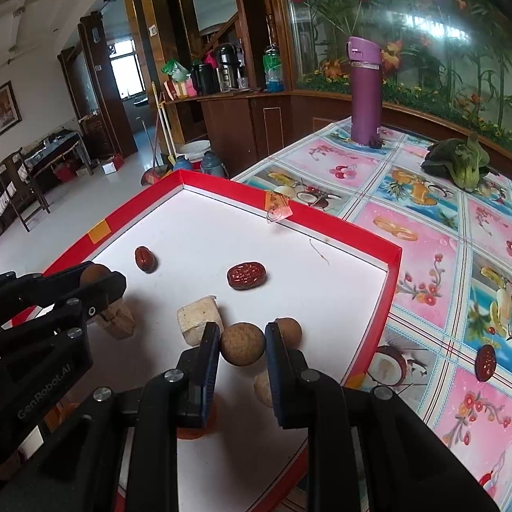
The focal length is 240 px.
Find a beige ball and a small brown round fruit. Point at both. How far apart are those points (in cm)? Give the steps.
Beige ball: pixel (260, 383), depth ≈ 12.5 cm
Small brown round fruit: pixel (241, 340), depth ≈ 10.8 cm
Offset in the image plane ≈ 3.3 cm
Depth offset = 12.5 − 10.8 = 1.7 cm
Distance = √(offset in the image plane² + depth offset²) = √(3.3² + 1.7²) = 3.7 cm
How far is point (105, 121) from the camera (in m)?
2.619
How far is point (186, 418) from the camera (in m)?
0.064
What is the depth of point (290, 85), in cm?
109.1
